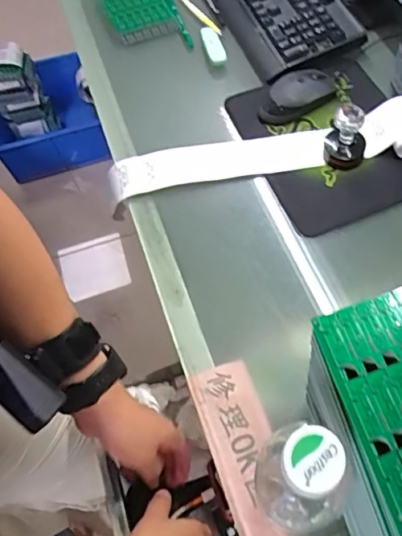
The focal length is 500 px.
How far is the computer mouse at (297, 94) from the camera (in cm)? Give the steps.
Opposite edges: (260, 120), (331, 76)
Physical span ~ 11.1 cm
Span in pixels = sqrt((331 - 260)**2 + (120 - 76)**2) = 84 px
Distance from the camera = focal length * physical span / span in pixels = 500 * 11.1 / 84 = 66.1 cm
